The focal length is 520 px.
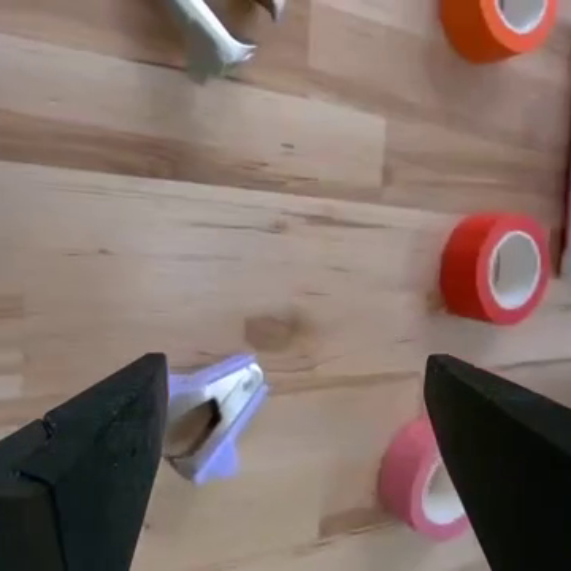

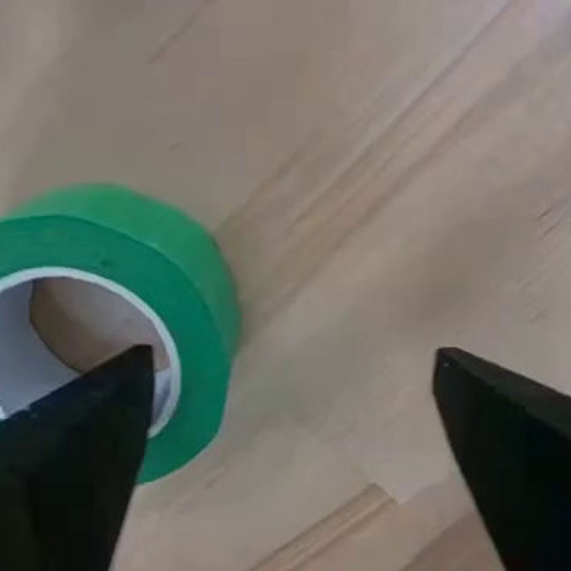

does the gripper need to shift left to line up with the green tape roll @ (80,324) yep
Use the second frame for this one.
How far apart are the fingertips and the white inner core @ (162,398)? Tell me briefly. 0.029 metres.
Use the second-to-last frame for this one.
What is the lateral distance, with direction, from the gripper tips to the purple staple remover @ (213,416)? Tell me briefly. I'd say 0.026 metres left.
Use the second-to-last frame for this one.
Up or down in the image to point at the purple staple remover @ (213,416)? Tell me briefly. Down, in its own frame.
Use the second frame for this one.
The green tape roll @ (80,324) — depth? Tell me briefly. 0.118 metres, roughly.
